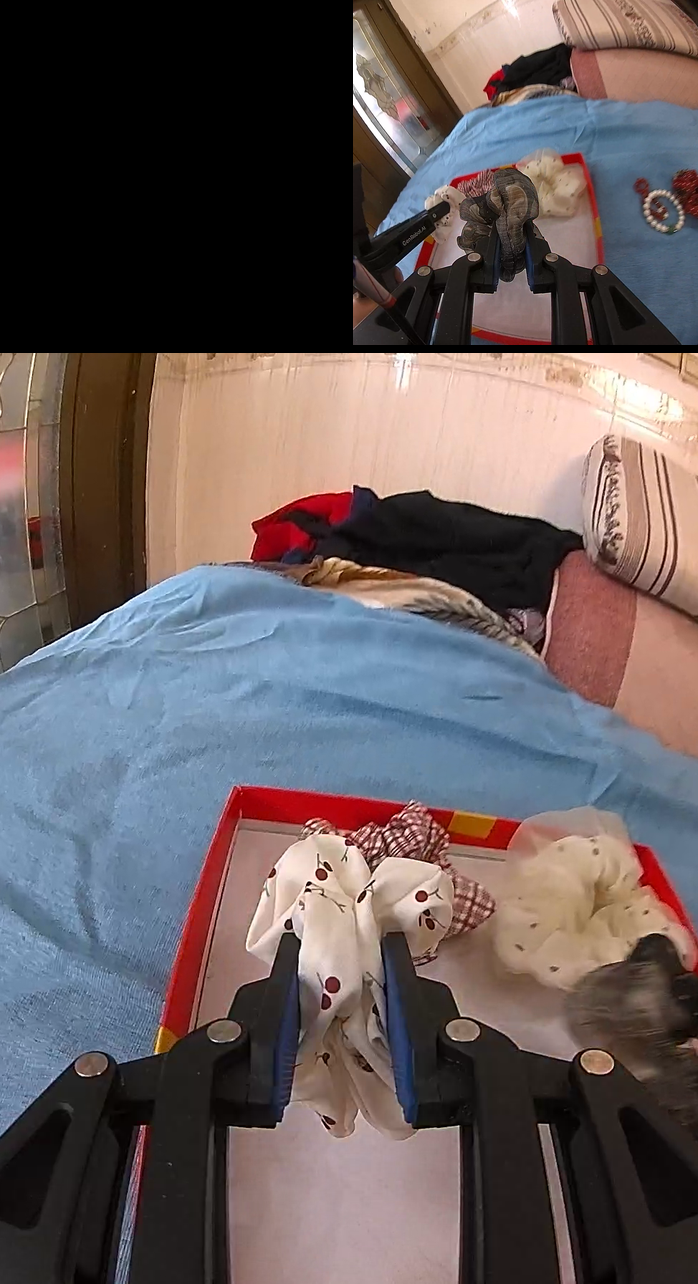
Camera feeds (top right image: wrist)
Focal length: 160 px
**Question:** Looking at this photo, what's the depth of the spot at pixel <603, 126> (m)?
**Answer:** Close to 0.319 m.

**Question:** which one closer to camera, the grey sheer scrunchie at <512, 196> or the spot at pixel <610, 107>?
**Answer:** Closer: the grey sheer scrunchie at <512, 196>

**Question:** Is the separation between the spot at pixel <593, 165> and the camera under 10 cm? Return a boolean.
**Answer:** False

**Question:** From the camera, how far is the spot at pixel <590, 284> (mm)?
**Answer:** Around 58 mm.

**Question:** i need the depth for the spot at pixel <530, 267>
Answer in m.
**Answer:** Depth: 0.071 m.

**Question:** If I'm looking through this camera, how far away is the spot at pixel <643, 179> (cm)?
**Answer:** 19.5 cm.

